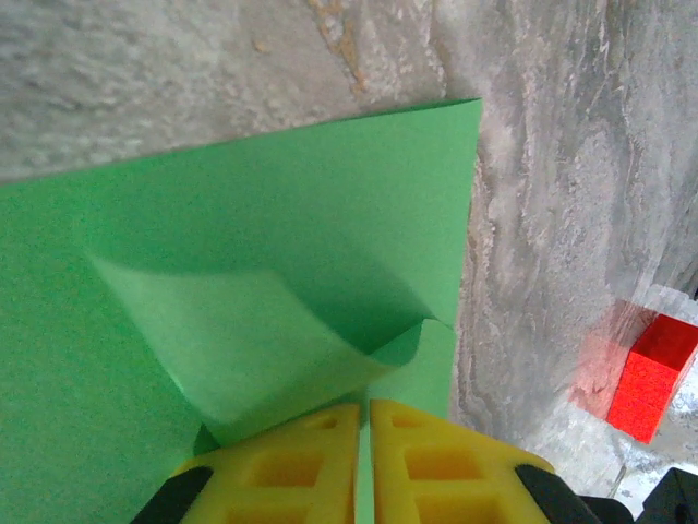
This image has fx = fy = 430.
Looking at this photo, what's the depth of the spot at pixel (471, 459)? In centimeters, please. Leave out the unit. 6.6
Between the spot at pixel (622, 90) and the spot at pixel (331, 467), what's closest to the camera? spot at pixel (331, 467)
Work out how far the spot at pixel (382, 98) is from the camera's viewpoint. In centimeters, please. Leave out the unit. 6.8
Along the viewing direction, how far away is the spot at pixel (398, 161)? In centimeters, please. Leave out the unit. 7.4
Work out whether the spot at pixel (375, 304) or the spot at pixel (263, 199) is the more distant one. spot at pixel (375, 304)
